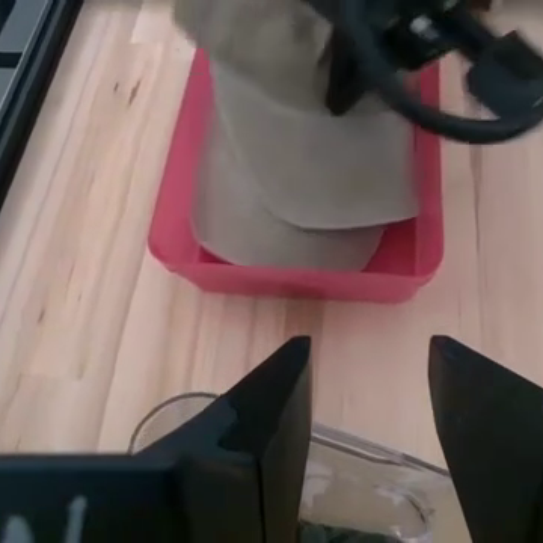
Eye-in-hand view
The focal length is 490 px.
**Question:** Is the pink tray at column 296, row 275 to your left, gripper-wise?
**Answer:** yep

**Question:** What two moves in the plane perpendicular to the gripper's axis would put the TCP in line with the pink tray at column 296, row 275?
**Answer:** The in-plane displacement from the gripper axis to the pink tray at column 296, row 275 amounts to 32 mm left and 52 mm down.

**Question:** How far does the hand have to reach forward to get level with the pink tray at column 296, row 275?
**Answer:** Ignoring sideways offset, the pink tray at column 296, row 275 is ahead of the fingertips along the approach axis by 201 mm.

